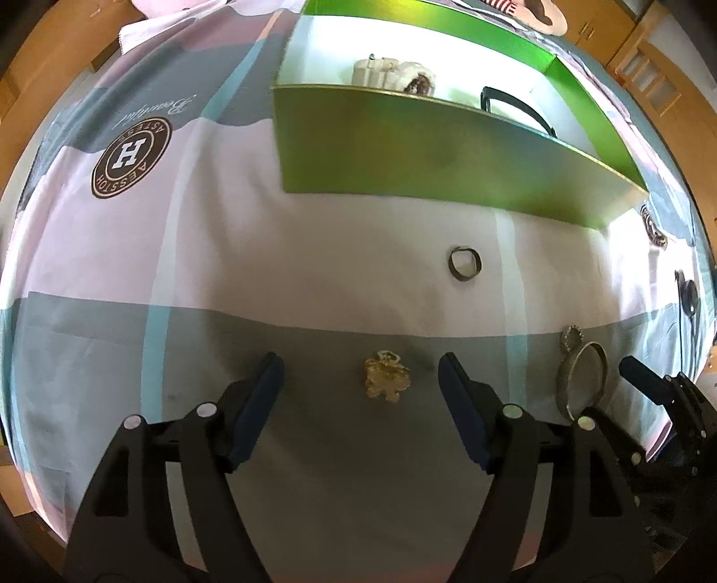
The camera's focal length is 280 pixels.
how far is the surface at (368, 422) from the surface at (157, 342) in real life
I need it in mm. 114
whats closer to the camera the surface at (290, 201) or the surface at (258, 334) surface at (258, 334)
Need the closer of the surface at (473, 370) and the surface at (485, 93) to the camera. surface at (473, 370)
